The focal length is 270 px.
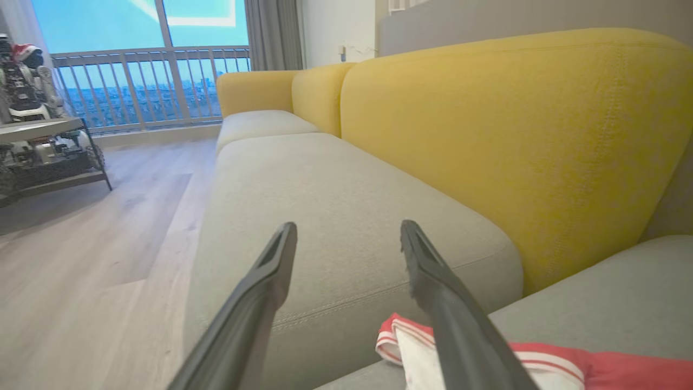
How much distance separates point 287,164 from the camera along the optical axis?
30.82 inches

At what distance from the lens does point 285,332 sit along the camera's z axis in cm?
32.2

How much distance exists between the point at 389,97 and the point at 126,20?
11.295 feet

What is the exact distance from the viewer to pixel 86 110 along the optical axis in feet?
9.199

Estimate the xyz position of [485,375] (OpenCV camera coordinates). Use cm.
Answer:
(2.9, 3.5, 5.4)

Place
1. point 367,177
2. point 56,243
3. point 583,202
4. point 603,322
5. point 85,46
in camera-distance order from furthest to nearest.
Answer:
1. point 85,46
2. point 56,243
3. point 367,177
4. point 583,202
5. point 603,322

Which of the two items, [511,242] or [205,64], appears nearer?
[511,242]

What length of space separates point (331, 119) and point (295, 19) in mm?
2261

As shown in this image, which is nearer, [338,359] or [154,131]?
[338,359]

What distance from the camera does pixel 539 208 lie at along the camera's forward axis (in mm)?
467

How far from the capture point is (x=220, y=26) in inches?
116.28

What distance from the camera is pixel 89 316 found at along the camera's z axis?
2.445 feet

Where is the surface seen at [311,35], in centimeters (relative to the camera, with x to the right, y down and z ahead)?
(-34.2, -168.7, 257.3)

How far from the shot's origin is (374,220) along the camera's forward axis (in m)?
0.478

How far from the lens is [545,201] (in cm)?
45.7

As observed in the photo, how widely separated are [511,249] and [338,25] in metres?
2.046

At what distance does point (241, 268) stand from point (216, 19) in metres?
3.607

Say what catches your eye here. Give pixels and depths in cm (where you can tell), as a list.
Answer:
- low shelf table (36, 131)
- garment (417, 352): 23.9 cm
